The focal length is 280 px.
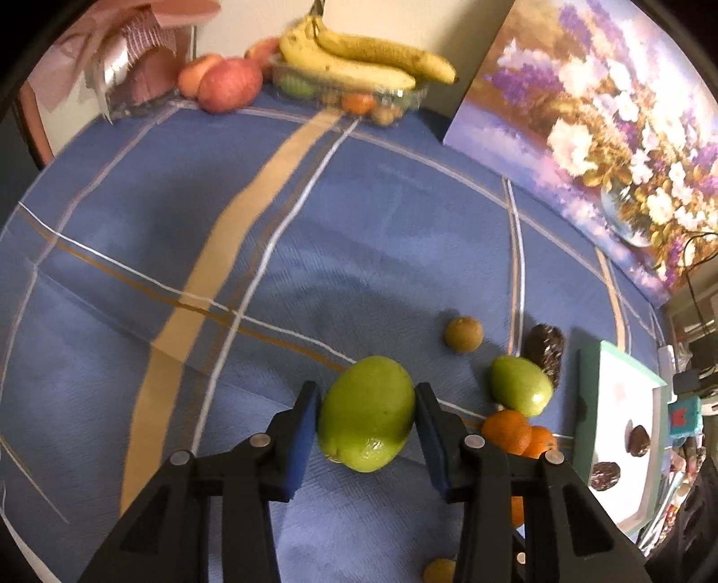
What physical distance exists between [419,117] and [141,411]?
0.422 m

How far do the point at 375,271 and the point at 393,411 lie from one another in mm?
108

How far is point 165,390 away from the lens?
0.411 ft

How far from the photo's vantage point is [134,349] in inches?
4.96

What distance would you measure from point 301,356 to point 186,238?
0.118 meters

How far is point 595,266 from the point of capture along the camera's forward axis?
0.931 feet

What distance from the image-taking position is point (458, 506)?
0.466ft

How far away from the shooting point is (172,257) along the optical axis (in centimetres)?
15.2

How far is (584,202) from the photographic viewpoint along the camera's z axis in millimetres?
269

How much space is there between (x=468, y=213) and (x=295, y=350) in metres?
0.197

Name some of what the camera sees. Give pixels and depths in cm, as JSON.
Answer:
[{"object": "green fruit", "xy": [367, 412], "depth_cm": 9.7}]

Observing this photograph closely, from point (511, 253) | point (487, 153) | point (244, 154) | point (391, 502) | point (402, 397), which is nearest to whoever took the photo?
point (402, 397)

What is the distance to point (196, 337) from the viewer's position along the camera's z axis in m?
0.141

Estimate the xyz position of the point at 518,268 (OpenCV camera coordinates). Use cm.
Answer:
(14.4, -4.4, 22.5)

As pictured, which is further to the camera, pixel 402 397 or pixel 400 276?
pixel 400 276

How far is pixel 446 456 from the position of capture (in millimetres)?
68

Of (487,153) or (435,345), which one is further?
(487,153)

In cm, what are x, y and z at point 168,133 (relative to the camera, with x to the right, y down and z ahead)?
(-20.9, -19.6, 19.2)
